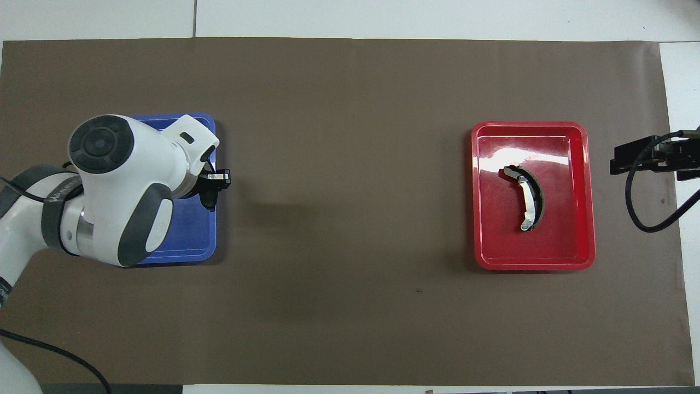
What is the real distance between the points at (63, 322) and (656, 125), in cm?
142.2
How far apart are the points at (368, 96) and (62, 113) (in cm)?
72.5
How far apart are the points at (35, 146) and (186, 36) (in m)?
0.437
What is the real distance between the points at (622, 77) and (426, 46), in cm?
46.7
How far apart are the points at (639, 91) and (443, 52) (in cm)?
47.2
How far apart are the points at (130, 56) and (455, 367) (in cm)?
104.1
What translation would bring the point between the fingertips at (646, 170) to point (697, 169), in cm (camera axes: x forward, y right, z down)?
-9.3, -1.5, 0.6
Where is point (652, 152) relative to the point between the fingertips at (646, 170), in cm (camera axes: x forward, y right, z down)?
-9.6, -6.9, -1.3
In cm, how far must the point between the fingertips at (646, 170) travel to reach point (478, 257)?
37.2
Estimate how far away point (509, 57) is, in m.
0.894
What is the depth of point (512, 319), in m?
0.826
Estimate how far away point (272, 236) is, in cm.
84.9
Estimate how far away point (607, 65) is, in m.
0.888
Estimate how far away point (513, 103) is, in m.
0.882
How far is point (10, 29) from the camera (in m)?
0.917
